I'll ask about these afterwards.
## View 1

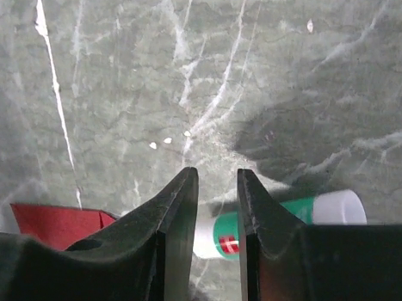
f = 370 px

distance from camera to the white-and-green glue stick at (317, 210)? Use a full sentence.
Relative to the camera, the white-and-green glue stick at (317, 210) sits at a depth of 5.4 inches.
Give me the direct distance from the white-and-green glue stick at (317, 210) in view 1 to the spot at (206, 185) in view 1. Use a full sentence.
A string stretched from the white-and-green glue stick at (317, 210) in view 1 to the spot at (206, 185) in view 1 would measure 2.3 inches.
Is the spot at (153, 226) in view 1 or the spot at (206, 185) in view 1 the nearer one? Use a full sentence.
Comparing the spot at (153, 226) in view 1 with the spot at (206, 185) in view 1, the nearer to the camera is the spot at (153, 226) in view 1.
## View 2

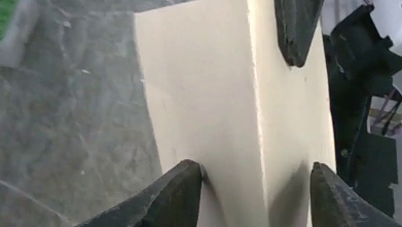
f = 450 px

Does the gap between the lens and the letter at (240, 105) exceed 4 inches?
yes
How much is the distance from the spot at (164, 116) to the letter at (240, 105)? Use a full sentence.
In the real scene, the spot at (164, 116) and the letter at (240, 105) are separated by 1.6 inches, point to point.
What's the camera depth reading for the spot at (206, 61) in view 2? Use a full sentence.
Relative to the camera, the spot at (206, 61) in view 2 sits at a depth of 5.2 inches.
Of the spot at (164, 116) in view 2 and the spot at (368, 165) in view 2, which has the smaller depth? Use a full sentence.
Of the two, the spot at (164, 116) in view 2 and the spot at (368, 165) in view 2, the one nearest the camera is the spot at (164, 116) in view 2.
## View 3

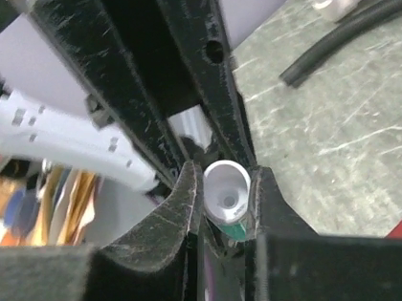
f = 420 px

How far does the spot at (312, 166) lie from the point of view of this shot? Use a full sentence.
In this image, the depth of the spot at (312, 166) is roughly 21.8 inches.
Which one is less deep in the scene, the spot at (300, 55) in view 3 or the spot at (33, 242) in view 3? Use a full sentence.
When the spot at (300, 55) in view 3 and the spot at (33, 242) in view 3 are compared by distance to the camera, the closer is the spot at (300, 55) in view 3.
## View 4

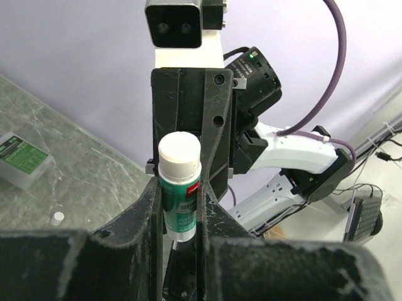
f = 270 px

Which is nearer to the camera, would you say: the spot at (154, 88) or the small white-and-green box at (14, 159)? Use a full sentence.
Out of the spot at (154, 88) and the small white-and-green box at (14, 159), closest to the camera is the spot at (154, 88).
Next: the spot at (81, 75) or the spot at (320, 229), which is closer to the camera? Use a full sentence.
Between the spot at (81, 75) and the spot at (320, 229), the one more in the foreground is the spot at (81, 75).
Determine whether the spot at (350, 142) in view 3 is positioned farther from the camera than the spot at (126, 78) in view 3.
yes
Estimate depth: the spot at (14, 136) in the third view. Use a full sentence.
The spot at (14, 136) in the third view appears at a camera distance of 18.0 inches.
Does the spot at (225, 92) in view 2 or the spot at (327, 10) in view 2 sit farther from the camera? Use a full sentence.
Between the spot at (225, 92) in view 2 and the spot at (327, 10) in view 2, the object deeper in the scene is the spot at (327, 10) in view 2.
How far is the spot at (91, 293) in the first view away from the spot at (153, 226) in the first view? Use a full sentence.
The actual distance between the spot at (91, 293) in the first view and the spot at (153, 226) in the first view is close to 1.5 inches.
